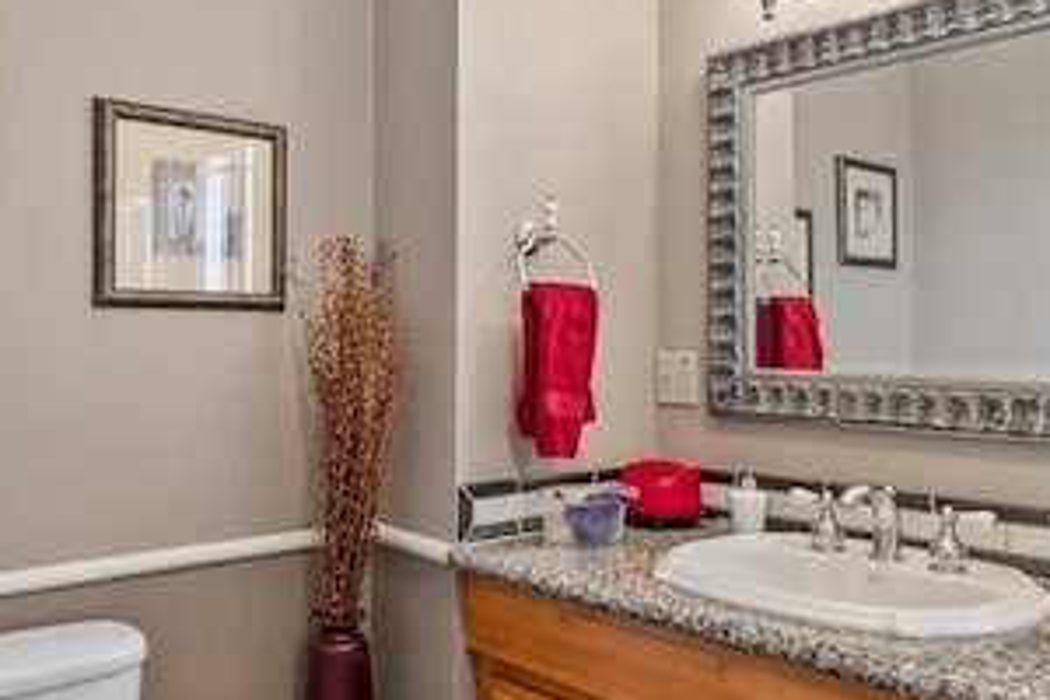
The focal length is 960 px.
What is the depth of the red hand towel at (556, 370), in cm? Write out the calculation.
Edges: (559, 281), (552, 461)
Physical size: about 35.1 cm
Apparent size = sqrt((559 - 552)^2 + (461 - 281)^2) = 180 px
Distance from the camera = focal length * physical size / apparent size = 960 * 35.1 / 180 = 187.2 cm
